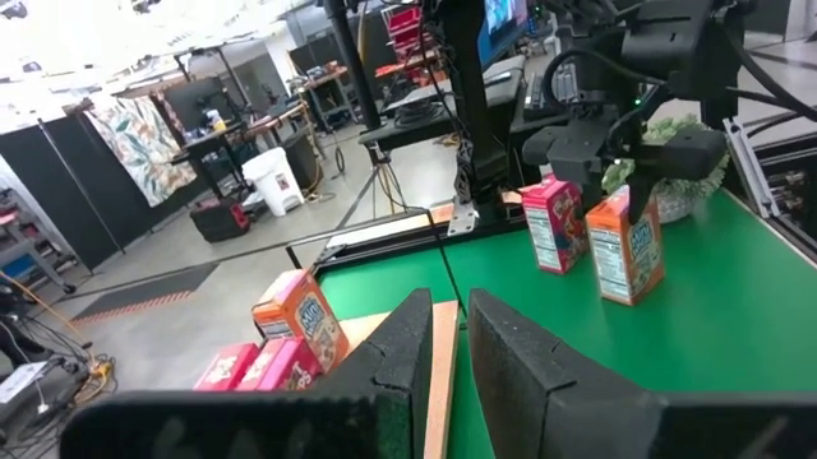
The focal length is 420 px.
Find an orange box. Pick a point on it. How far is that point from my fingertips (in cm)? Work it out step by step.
Where the fingertips would meet: at (450, 305), depth ~ 11.0 cm
Orange box: at (628, 250), depth ~ 45.8 cm
Forward = object depth - fingertip depth = 45.8 - 11.0 = 34.8 cm
Right of the fingertips ~ 23.1 cm
Down from the fingertips ~ 0.0 cm
Distance = sqrt(forward**2 + right**2 + down**2) = sqrt(34.8**2 + 23.1**2 + 0.0**2) = 41.8 cm
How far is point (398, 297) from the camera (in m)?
0.680
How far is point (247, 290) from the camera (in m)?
3.098
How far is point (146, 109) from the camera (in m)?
5.569
